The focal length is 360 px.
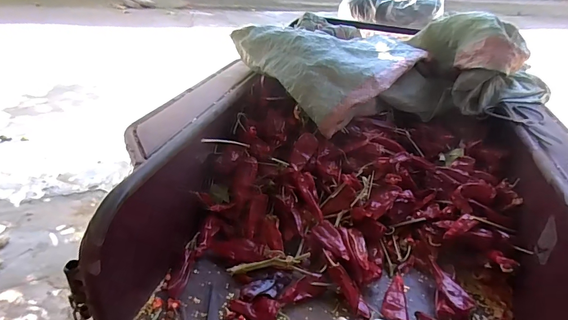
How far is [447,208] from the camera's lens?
2.097 ft

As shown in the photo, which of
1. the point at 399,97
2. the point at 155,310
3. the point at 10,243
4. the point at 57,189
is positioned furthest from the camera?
the point at 57,189

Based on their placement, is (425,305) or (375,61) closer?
(425,305)

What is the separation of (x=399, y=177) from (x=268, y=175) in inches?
9.64

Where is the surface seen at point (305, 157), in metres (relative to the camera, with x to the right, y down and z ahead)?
(0.040, -0.005, 0.658)

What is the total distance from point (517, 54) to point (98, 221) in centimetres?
74.4

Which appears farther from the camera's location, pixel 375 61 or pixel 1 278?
pixel 1 278

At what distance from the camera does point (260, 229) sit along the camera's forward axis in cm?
63.8

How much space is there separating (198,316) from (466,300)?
399mm

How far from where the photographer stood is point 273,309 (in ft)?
1.685

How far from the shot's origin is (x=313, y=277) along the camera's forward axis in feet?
1.843

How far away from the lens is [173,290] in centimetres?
54.2

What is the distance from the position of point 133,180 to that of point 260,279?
0.899 ft

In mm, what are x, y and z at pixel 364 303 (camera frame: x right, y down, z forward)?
(122, 218, 544)

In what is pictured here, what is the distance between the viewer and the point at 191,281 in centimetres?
56.9

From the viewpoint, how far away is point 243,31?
726mm

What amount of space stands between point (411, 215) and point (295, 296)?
10.41 inches

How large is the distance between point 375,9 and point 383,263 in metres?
0.634

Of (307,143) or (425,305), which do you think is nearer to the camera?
(425,305)

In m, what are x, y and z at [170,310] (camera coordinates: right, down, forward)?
(-0.165, 0.219, 0.522)

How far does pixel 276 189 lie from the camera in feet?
2.172

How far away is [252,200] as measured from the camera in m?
0.653

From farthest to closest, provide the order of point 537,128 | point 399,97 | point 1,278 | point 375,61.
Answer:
point 1,278 → point 399,97 → point 375,61 → point 537,128
